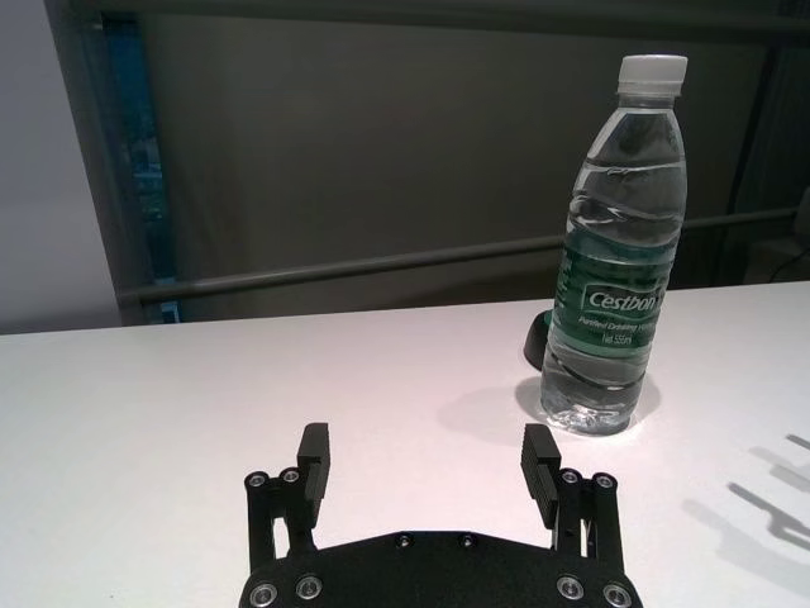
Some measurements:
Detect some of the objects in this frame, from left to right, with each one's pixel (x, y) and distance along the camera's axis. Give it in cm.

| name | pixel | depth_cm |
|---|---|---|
| black and green object | [534, 346] | 40.4 |
| clear plastic water bottle | [627, 207] | 27.0 |

